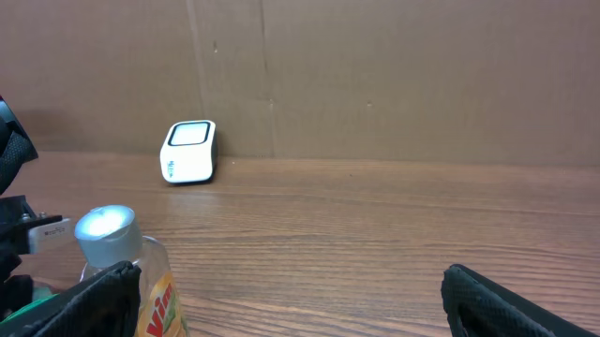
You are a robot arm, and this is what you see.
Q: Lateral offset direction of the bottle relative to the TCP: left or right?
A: left
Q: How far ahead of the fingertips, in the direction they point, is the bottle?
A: approx. 6.2 centimetres
